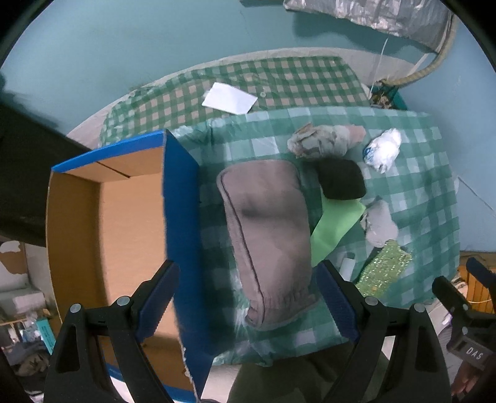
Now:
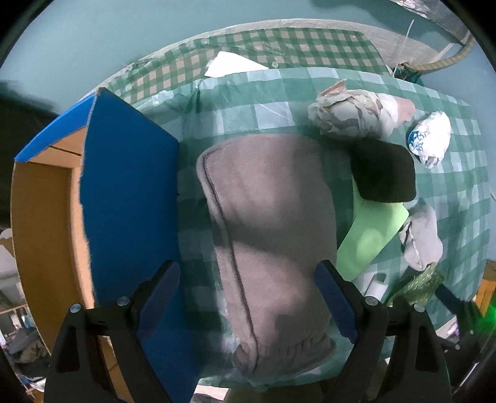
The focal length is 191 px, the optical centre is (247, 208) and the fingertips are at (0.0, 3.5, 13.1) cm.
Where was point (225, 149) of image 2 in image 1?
[234, 170]
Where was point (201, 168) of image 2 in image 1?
[219, 183]
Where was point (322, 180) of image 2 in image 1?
[297, 188]
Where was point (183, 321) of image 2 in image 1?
[204, 298]
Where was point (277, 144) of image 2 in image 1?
[267, 166]
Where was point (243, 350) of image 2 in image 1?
[252, 308]
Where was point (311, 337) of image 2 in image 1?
[299, 289]
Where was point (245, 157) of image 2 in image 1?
[247, 176]
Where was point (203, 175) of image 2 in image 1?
[222, 188]
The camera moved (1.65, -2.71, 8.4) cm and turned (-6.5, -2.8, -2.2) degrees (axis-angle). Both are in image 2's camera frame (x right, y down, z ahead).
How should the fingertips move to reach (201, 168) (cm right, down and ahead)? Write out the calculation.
Same point in image 1: (219, 183)
Lens distortion: too large to triangulate
Depth ~ 15.0 cm
Right of the camera ~ -3.8 cm
Down from the camera ~ -3.3 cm
From the fingertips = (right, down, depth) - fingertips = (-3.8, -3.3, 15.0) - (0.0, 3.5, 13.1) = (-3.8, -6.8, 1.9) cm
Is that point where the fingertips would close? no
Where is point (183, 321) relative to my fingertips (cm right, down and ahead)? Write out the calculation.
Same point in image 1: (204, 298)
Lens distortion: too large to triangulate
Depth ~ 17.0 cm
Right of the camera ~ -6.8 cm
Down from the camera ~ 12.1 cm
From the fingertips = (right, down, depth) - fingertips = (-6.8, 12.1, 17.0) - (0.0, 3.5, 13.1) = (-6.8, 8.6, 3.9) cm
Is that point where the fingertips would close? no
